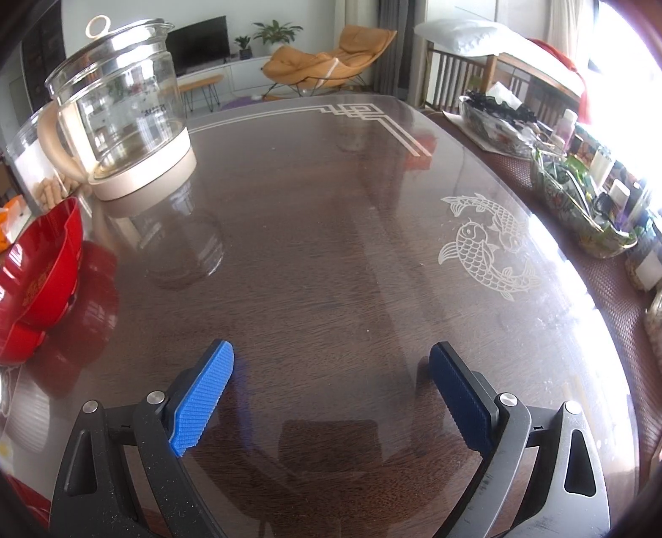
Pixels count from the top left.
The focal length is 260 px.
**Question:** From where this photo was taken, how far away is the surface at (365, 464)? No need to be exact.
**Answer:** Estimated at 9 cm.

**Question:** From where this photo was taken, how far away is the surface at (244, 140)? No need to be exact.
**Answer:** Estimated at 26 cm.

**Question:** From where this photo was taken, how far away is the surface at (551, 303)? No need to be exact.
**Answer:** Estimated at 13 cm.

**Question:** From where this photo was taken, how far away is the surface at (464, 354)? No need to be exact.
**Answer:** Estimated at 12 cm.

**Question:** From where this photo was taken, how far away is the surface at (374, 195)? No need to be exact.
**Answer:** Estimated at 19 cm.

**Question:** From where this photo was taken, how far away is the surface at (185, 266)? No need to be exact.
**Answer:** Estimated at 15 cm.

